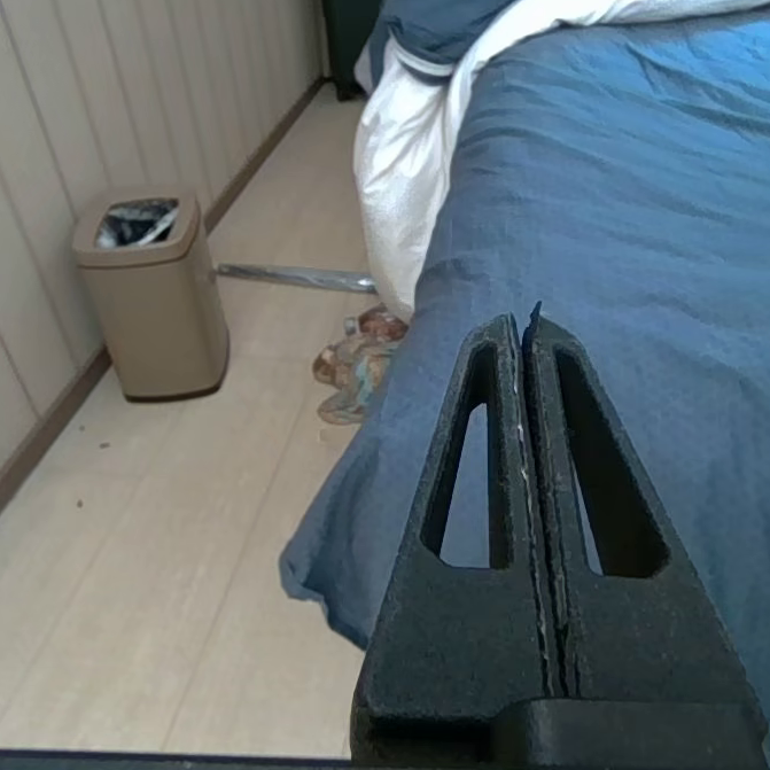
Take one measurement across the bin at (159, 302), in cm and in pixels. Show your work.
Real size ~ 30.5 cm
Edge pixels: (121, 189), (192, 397)
Size in pixels = sqrt((192 - 121)**2 + (397 - 189)**2) = 220 px
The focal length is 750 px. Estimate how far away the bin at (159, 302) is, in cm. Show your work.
Distance = focal length * real size / size in pixels = 750 * 30.5 / 220 = 104.0 cm
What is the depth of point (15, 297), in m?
0.92
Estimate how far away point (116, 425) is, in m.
1.01
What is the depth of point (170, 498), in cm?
91.7
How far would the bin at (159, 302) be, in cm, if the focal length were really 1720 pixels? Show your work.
Distance = focal length * real size / size in pixels = 1720 * 30.5 / 220 = 238.5 cm
